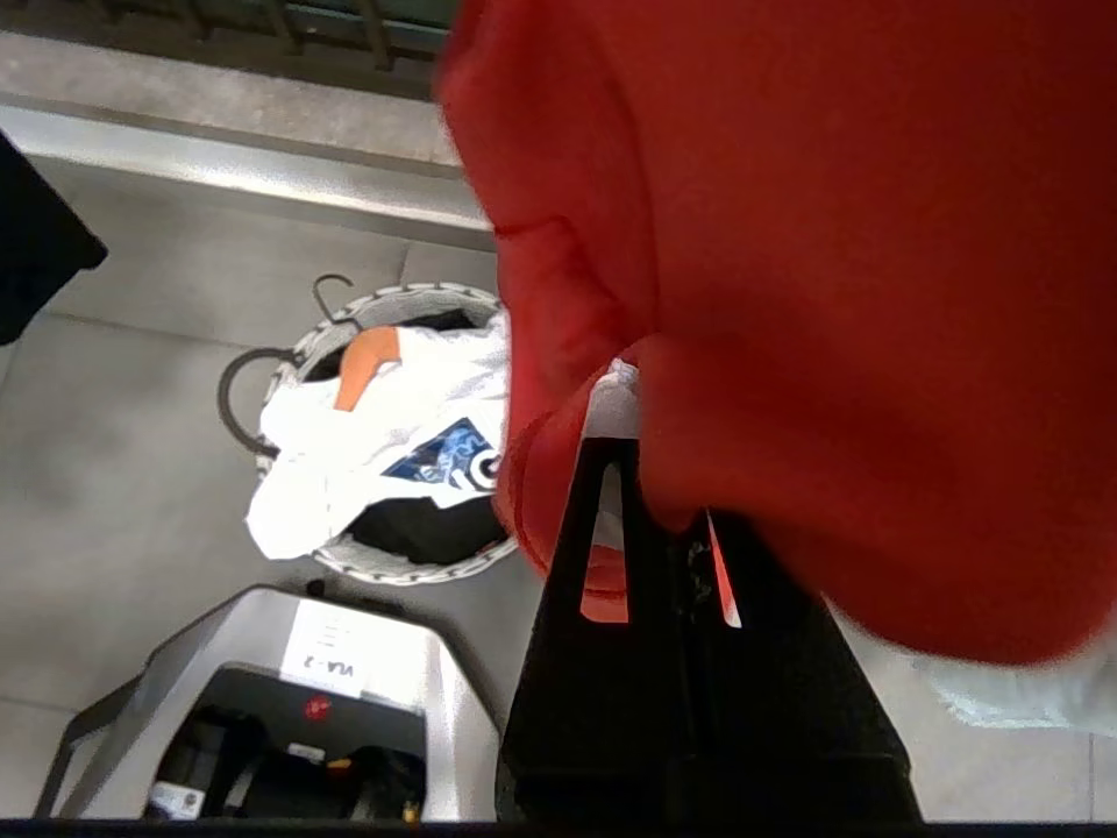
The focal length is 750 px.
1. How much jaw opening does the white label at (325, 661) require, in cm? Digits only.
9.1
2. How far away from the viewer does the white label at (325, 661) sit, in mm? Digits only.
854
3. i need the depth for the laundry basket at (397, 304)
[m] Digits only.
0.856
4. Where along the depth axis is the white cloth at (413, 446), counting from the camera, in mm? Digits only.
805
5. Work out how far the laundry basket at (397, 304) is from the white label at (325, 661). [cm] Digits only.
41.8
